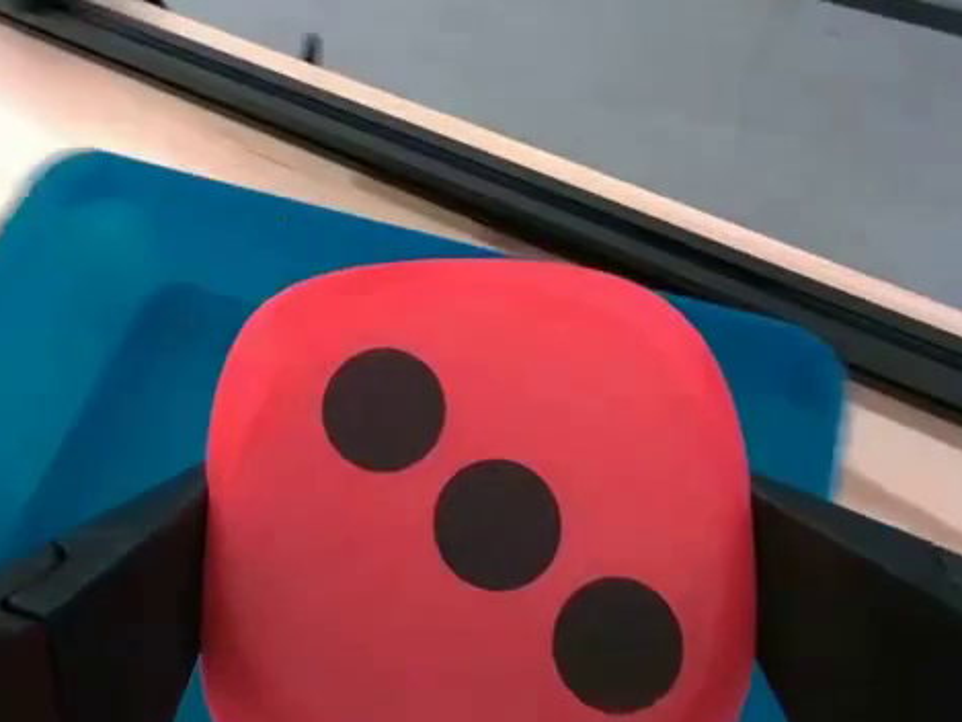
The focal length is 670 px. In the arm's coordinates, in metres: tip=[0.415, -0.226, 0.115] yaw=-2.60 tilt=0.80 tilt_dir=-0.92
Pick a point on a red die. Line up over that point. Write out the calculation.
Red die: at (481, 536)
Spot straight below the gripper: (471, 485)
Gap right in the picture ≈ 0.001 m
Gap up in the picture ≈ -0.012 m
Picture right, in the arm's axes = (cos(yaw), sin(yaw)) = (cos(-2.60), sin(-2.60)) = (-0.857, -0.516)
Picture up, in the arm's axes = (-sin(yaw), cos(yaw)) = (0.516, -0.857)
Move = gap right × picture right + gap up × picture up = 0.001 × (-0.857, -0.516) + (-0.012) × (0.516, -0.857) = (-0.007, 0.010) m
Goal = tip + move = (0.415, -0.226) + (-0.007, 0.010) = (0.408, -0.216) m
Length of the move = √((-0.007)² + 0.010²) = 0.012 m
Lined up before the move (within 0.02 m)? 0.012 < 0.02, so yes
